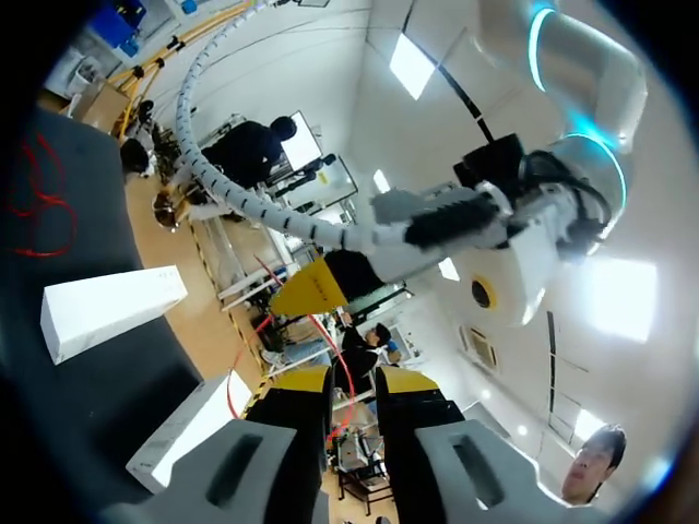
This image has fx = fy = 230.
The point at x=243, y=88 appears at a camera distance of 1.9 m.
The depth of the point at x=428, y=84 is 1.7 m.
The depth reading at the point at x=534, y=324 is 1.9 m.
